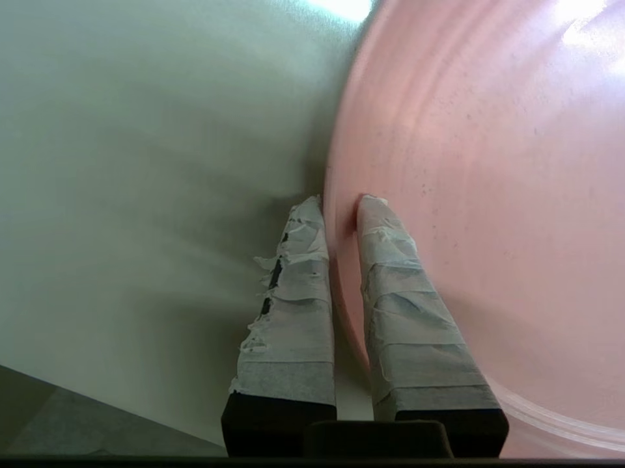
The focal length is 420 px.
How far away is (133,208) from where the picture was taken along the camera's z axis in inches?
4.97

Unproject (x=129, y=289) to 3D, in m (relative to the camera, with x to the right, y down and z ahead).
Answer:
(-0.058, 0.018, 0.132)

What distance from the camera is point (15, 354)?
13.6 cm

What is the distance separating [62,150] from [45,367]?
74 mm

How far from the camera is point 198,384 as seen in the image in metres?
0.149

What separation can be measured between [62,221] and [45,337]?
1.60 inches

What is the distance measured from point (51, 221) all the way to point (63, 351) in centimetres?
4.5

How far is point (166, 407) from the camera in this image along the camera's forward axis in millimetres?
152

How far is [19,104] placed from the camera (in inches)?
4.58

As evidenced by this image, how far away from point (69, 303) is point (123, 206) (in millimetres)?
37

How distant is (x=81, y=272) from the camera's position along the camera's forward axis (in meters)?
0.128

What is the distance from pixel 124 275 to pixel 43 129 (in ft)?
0.158

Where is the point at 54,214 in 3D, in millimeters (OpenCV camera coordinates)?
(-77, -6, 123)

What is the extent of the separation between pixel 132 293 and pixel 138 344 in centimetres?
1.9

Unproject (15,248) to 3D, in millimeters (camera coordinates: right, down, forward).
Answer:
(-90, 4, 125)

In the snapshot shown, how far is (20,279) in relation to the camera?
0.419 ft

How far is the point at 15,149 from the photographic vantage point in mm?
119

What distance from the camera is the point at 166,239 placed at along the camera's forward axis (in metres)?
0.130
